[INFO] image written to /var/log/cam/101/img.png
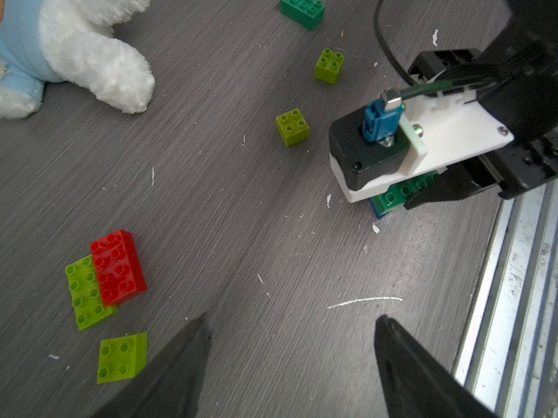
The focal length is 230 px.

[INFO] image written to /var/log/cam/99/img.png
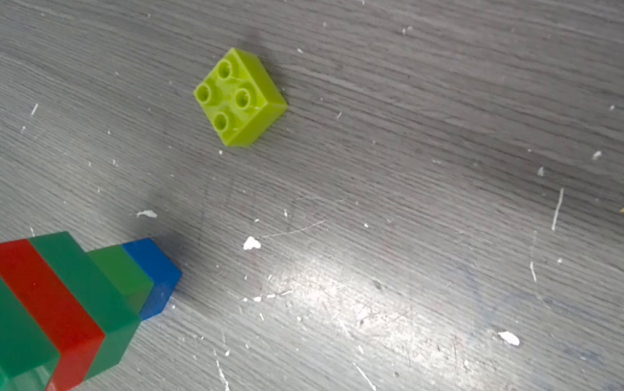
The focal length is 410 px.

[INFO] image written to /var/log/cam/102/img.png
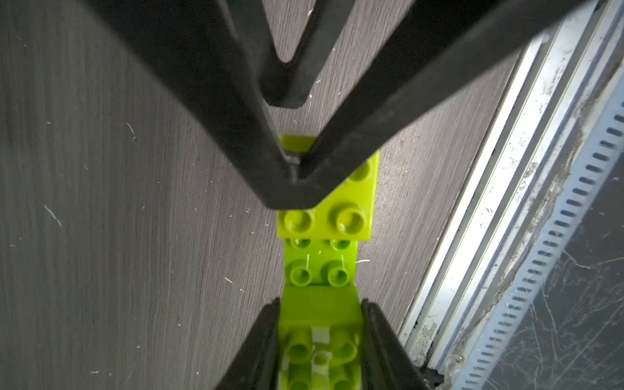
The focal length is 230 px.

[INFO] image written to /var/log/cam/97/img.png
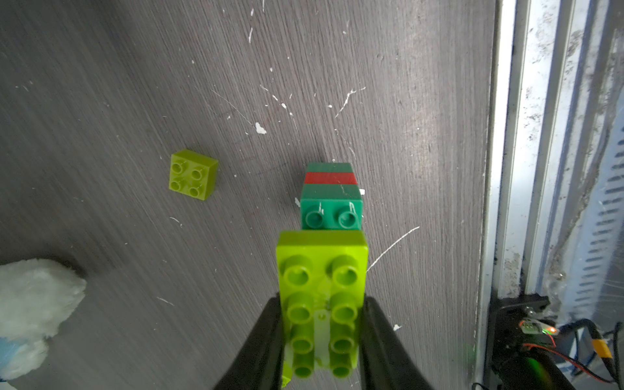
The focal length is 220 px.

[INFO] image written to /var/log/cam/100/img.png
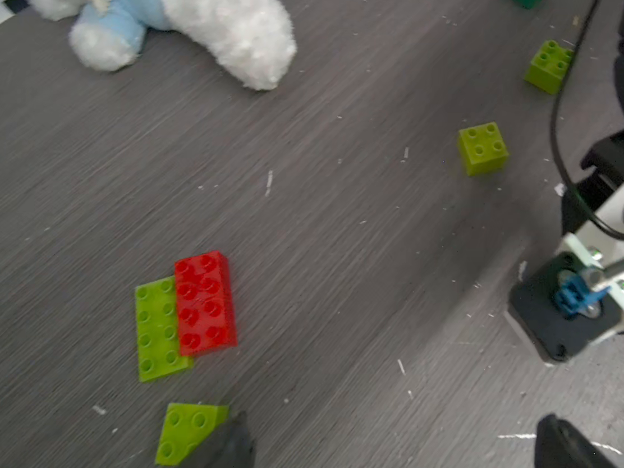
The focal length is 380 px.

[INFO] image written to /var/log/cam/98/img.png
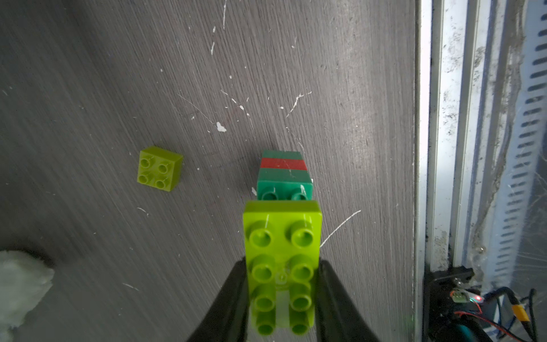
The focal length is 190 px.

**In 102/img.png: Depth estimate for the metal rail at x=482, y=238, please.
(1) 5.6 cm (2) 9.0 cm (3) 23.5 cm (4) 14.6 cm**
(3) 23.5 cm

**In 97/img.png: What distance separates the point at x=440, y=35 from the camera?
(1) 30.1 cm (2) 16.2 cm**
(2) 16.2 cm

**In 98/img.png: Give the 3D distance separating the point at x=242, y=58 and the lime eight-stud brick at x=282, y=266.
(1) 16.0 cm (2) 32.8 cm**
(1) 16.0 cm

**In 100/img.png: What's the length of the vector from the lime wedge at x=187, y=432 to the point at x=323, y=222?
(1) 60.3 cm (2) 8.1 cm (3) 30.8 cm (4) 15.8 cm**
(4) 15.8 cm

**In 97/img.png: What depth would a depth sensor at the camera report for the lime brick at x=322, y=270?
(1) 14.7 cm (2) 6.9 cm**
(2) 6.9 cm

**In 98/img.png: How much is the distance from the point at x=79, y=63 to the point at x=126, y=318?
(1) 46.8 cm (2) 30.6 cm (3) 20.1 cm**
(2) 30.6 cm

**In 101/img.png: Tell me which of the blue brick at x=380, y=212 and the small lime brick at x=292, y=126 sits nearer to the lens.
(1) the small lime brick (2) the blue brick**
(2) the blue brick

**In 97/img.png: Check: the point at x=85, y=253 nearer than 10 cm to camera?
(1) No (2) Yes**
(1) No

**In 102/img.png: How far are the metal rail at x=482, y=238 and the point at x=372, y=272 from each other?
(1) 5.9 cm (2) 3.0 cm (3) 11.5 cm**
(3) 11.5 cm

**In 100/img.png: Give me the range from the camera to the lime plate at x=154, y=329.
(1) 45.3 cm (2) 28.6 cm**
(2) 28.6 cm

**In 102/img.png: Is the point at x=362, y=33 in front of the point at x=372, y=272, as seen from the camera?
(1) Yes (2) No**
(1) Yes

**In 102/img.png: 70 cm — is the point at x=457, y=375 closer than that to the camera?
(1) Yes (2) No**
(1) Yes

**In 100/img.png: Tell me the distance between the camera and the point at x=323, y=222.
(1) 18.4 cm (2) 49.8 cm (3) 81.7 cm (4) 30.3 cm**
(4) 30.3 cm

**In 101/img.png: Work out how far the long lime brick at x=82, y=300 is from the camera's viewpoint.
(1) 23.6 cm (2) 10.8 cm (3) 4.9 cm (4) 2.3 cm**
(1) 23.6 cm

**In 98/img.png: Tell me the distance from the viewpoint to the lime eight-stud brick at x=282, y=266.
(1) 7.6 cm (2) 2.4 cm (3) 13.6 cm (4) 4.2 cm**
(1) 7.6 cm

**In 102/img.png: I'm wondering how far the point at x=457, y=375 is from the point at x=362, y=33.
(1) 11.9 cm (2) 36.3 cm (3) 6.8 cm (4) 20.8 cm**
(2) 36.3 cm

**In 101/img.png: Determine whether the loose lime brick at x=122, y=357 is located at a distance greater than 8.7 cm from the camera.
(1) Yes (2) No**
(1) Yes

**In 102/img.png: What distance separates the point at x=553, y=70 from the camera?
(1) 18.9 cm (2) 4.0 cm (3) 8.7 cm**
(1) 18.9 cm

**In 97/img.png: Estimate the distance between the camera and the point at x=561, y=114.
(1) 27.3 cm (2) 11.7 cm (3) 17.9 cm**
(3) 17.9 cm

